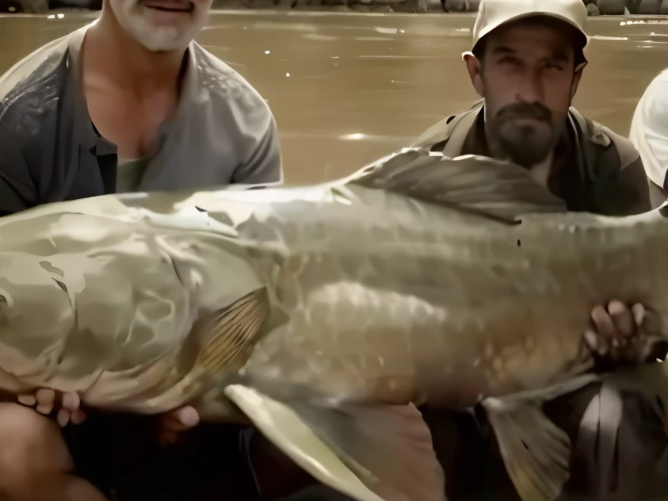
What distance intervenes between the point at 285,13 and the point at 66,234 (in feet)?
2.39

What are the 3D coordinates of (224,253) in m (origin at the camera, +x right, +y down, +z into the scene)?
(-0.18, 0.00, 1.65)

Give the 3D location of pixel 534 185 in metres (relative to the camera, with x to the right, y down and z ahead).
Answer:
(0.35, -0.12, 1.82)

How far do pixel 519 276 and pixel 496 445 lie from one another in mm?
311

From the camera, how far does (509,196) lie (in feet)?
5.96

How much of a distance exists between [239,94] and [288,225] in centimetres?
31

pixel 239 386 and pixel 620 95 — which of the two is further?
pixel 620 95

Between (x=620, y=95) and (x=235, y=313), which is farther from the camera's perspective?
(x=620, y=95)

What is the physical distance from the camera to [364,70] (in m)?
2.11

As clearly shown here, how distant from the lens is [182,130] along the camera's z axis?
1.79 metres

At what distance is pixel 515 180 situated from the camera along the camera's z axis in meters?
1.81

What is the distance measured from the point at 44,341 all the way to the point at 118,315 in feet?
0.37

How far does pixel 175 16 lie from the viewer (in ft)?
5.67

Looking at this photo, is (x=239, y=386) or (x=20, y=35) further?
(x=20, y=35)

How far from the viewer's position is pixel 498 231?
1.81 metres

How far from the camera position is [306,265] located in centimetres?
170

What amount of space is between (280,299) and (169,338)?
0.66 ft

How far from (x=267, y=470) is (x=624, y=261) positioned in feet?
2.42

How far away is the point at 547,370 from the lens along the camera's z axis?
184 cm

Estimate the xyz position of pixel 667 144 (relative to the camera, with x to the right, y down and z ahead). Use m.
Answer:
(0.63, -0.20, 1.95)

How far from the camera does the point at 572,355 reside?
1856mm
